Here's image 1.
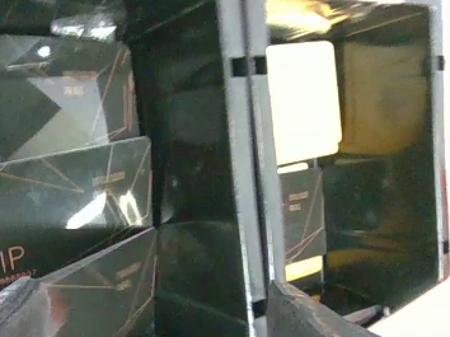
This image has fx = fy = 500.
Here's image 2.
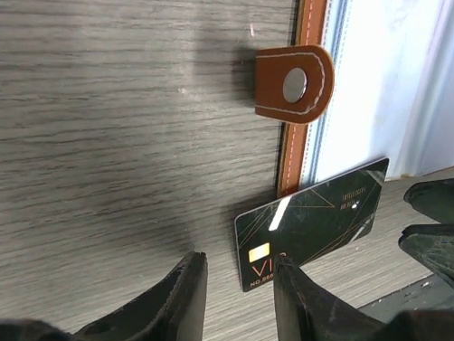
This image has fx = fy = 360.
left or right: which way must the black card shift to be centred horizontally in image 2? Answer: left
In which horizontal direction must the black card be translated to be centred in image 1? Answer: right
